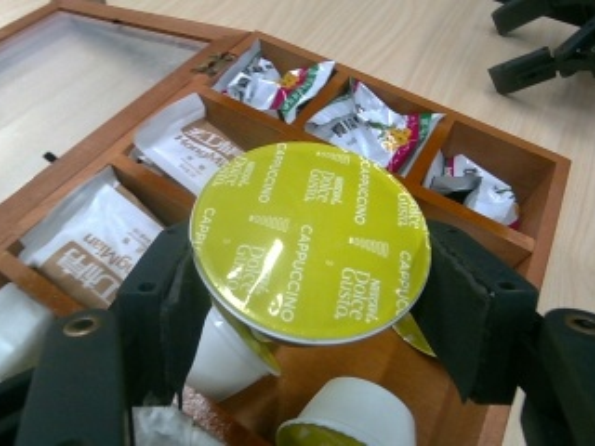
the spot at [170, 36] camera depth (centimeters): 26.6
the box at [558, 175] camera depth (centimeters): 20.6
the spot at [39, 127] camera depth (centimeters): 25.2
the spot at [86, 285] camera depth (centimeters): 16.0
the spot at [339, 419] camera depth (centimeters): 13.4
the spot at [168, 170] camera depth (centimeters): 18.6
